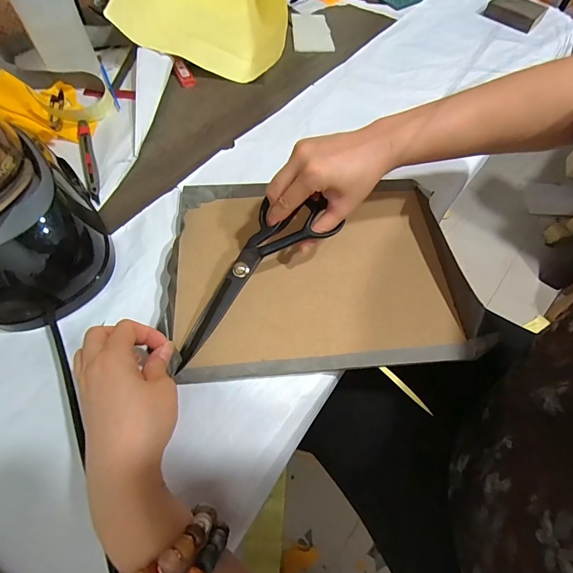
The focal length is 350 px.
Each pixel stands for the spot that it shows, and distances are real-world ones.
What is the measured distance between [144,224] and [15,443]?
258mm

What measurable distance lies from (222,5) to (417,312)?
0.654 meters

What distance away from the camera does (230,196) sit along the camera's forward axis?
0.451 meters

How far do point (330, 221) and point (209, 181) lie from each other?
198 millimetres

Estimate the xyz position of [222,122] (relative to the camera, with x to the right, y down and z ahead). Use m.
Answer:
(-0.097, -0.251, 0.538)

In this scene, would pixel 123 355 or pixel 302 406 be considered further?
pixel 302 406

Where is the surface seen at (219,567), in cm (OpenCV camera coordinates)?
(-4.3, 17.8, 22.3)

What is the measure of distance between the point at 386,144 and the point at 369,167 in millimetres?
27

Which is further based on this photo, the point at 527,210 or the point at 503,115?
the point at 527,210

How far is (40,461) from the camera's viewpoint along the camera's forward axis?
313 mm

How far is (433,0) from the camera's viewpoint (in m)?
0.719

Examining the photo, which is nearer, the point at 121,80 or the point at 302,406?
the point at 302,406

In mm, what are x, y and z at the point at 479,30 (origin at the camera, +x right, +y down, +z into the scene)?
(381, -505, 695)

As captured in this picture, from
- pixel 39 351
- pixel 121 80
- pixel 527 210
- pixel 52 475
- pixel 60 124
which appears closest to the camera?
pixel 52 475

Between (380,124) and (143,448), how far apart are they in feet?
1.143

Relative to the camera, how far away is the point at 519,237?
4.560 feet

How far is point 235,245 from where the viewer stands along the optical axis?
0.416 meters

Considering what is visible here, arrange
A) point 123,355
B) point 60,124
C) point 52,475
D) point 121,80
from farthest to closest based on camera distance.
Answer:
point 121,80, point 60,124, point 52,475, point 123,355

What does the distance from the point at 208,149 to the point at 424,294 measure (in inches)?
14.01

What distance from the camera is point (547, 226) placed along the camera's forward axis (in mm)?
1401

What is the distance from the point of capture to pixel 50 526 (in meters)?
0.290

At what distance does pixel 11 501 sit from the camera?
0.296 metres

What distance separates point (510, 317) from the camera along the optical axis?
120.8 centimetres
